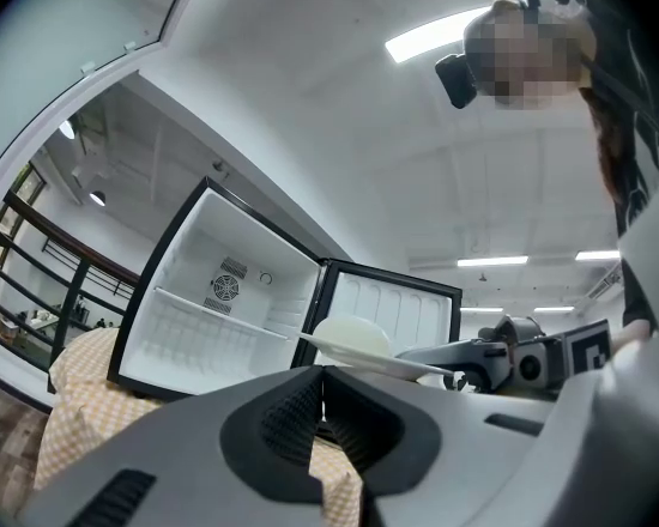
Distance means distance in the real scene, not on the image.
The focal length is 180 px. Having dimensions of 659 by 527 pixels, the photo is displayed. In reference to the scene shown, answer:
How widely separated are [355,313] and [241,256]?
0.411 m

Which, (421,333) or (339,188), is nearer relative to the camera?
(421,333)

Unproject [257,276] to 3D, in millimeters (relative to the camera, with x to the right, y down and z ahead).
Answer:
(-254, 42, 604)

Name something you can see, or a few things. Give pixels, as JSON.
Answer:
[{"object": "plate", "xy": [380, 361]}]

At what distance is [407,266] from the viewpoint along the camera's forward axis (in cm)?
399.9

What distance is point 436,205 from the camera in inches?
98.58

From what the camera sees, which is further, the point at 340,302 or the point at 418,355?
the point at 340,302

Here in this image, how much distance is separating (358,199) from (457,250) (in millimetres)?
2221

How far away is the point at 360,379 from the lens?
0.084 m

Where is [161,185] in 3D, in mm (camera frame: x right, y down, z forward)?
(-2254, -1135, 1809)

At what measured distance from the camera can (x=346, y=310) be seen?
46.9cm

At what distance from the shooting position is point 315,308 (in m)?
0.474

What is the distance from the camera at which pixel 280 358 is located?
453 mm

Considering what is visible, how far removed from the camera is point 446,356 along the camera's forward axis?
0.142 metres

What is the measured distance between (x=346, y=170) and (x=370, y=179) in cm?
40.0

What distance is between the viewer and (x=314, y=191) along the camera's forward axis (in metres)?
1.903

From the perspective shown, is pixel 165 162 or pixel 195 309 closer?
pixel 195 309

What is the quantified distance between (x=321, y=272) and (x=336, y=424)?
456 mm
